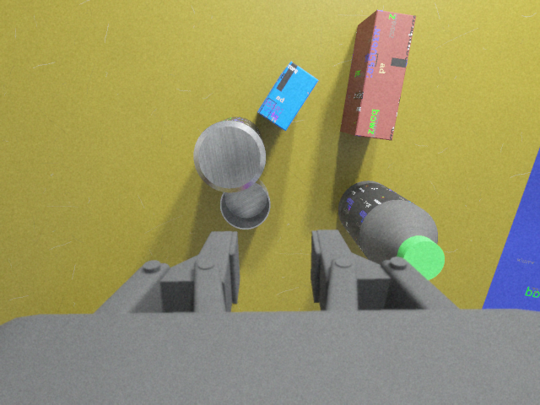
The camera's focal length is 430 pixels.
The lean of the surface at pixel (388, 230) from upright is 29 deg.
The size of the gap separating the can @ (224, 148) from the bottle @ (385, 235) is 0.098 meters.
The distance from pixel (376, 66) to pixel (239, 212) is 0.196 meters.
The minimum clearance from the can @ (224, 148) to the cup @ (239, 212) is 0.006 meters.
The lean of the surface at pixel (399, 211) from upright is 29 deg.
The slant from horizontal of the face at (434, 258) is 0 deg.
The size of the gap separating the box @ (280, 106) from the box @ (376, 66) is 0.046 meters.
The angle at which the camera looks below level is 77 deg.
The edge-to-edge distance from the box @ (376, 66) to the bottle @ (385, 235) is 0.047 meters.
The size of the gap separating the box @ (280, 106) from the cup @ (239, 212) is 0.057 meters.
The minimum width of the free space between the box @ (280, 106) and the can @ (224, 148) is 0.012 meters.
